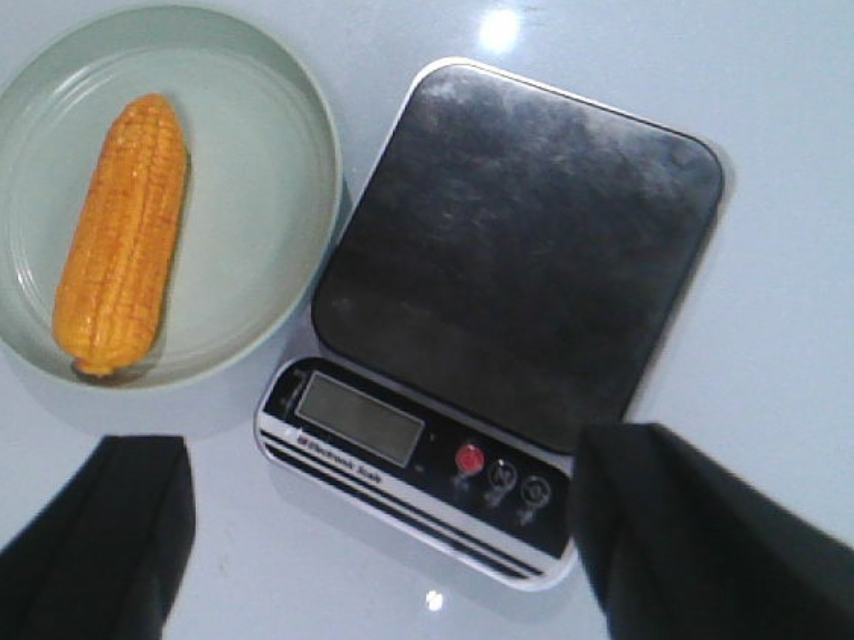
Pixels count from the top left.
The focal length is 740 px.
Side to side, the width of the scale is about 13.4 cm.
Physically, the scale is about 19.6 cm in length.
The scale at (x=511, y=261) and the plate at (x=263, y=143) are 14.3 cm apart.
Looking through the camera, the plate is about 37.5 cm away.
